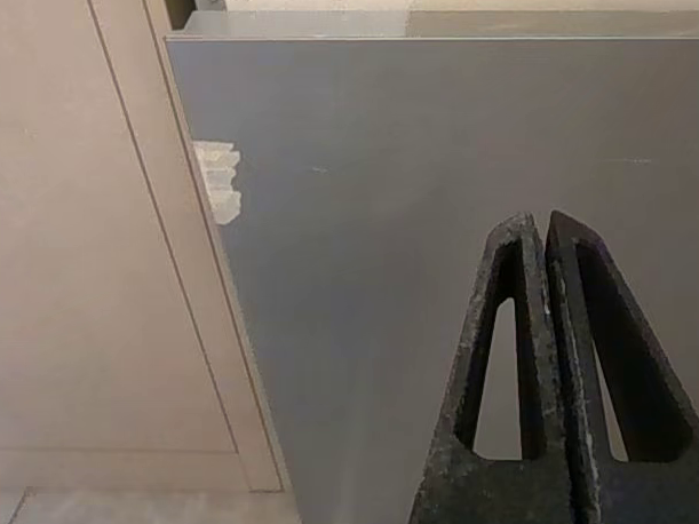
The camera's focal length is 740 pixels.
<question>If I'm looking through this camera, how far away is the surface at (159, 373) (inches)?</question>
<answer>About 41.3 in from the camera.</answer>
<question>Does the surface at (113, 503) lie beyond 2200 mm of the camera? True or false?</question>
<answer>False</answer>
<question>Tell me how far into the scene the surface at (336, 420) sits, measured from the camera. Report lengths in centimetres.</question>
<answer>That's 94.0 cm.</answer>
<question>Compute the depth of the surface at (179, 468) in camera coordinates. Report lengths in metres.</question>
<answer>The depth is 1.187 m.</answer>
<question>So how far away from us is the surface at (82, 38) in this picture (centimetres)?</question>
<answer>Looks like 75.2 cm.</answer>
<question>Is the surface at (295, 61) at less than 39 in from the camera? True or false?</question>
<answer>True</answer>
